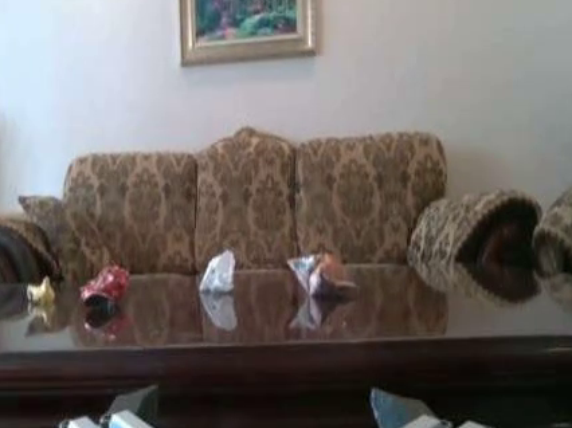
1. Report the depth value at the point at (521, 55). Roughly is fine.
264 centimeters from the camera.
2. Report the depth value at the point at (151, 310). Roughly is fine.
64 centimeters from the camera.
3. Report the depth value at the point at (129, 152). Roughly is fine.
237 centimeters from the camera.
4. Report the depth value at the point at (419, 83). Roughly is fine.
264 centimeters from the camera.
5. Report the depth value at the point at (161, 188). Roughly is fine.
229 centimeters from the camera.
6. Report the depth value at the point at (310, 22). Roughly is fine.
262 centimeters from the camera.
